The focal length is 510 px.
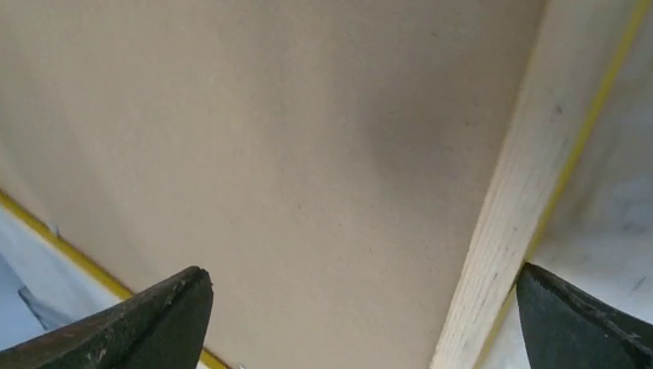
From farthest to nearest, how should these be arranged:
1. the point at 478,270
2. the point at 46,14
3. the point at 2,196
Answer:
the point at 2,196, the point at 46,14, the point at 478,270

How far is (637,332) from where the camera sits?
0.087 m

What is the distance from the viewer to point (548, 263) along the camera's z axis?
148mm

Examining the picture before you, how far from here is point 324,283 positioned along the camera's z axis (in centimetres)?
23.4

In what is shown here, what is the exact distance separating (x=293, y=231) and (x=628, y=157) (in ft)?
0.467

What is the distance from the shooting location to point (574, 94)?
0.116 m

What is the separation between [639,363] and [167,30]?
19.4cm

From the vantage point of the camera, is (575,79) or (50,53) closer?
(575,79)

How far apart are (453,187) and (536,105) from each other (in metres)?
0.040

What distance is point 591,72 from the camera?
11.1 cm

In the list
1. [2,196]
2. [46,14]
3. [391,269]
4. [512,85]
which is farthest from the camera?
[2,196]

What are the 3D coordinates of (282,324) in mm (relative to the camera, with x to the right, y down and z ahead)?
(-24, 78, 285)

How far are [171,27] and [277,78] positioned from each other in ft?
0.178

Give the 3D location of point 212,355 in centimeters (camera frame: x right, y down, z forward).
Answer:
(-8.4, 12.8, 38.8)

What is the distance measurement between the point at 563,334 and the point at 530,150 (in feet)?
0.158

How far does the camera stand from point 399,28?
0.140 m

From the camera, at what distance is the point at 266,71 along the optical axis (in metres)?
0.184

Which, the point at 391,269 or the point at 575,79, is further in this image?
the point at 391,269

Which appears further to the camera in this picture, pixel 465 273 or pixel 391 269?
pixel 391 269

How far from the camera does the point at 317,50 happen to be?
0.536 ft

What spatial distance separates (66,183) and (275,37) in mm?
271

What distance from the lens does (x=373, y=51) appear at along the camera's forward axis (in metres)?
0.149

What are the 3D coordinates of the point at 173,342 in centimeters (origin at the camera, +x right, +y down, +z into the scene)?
(-3.5, 3.7, 12.2)
